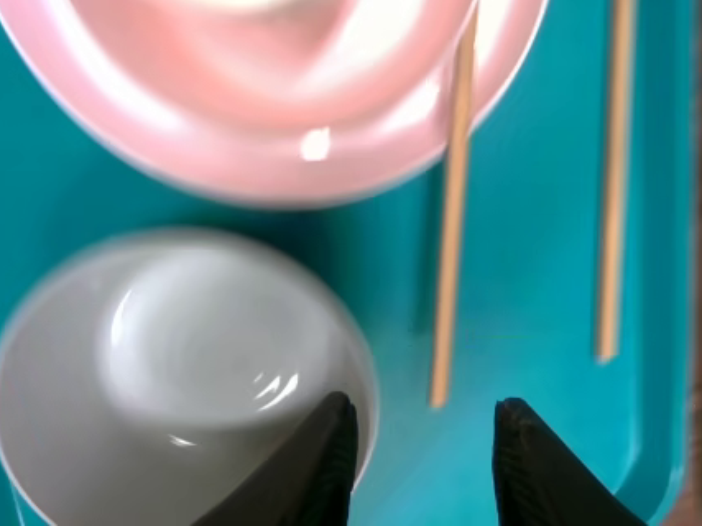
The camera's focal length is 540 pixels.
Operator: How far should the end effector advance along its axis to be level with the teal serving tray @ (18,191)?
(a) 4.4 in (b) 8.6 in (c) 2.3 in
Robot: a
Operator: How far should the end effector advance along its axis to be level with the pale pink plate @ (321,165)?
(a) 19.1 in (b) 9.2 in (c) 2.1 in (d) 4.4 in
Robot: d
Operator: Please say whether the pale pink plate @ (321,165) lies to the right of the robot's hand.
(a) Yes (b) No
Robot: b
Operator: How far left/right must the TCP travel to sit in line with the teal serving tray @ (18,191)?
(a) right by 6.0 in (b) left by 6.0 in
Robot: b
